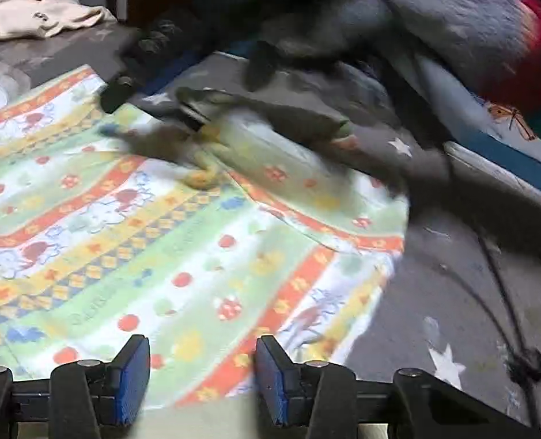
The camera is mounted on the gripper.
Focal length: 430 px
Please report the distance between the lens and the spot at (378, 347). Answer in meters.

0.186 m

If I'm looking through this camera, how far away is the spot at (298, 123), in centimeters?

31.4 cm

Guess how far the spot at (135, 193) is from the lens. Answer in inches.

9.1 in

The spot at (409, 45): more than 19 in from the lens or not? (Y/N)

N

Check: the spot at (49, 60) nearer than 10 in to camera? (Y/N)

N

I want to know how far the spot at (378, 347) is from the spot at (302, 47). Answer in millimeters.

147 mm

